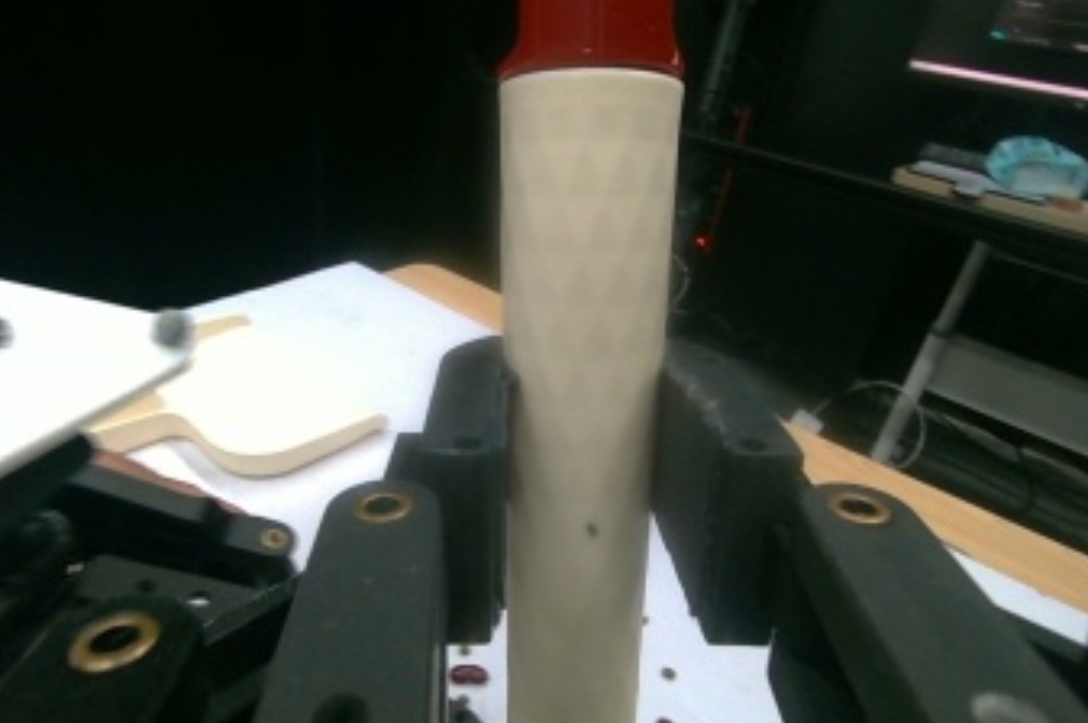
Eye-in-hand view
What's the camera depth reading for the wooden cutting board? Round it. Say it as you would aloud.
forty-six centimetres
